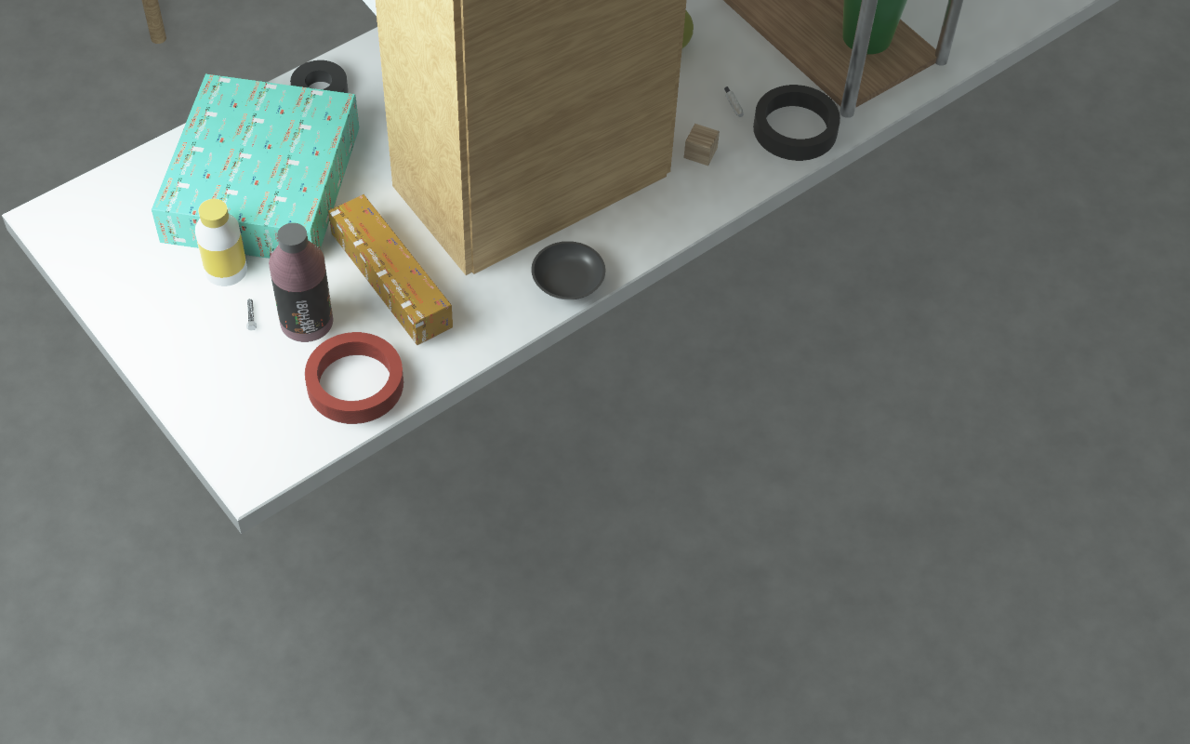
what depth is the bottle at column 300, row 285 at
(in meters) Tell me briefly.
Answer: It's 1.85 m away.
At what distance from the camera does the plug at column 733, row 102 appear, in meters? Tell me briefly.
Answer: The depth is 2.14 m.
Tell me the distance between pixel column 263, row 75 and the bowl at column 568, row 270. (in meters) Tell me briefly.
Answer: approx 1.46 m
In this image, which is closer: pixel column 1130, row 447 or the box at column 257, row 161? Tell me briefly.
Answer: The box at column 257, row 161 is nearer the lens.
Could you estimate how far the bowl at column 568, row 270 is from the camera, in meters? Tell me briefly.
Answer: 1.99 m, roughly.
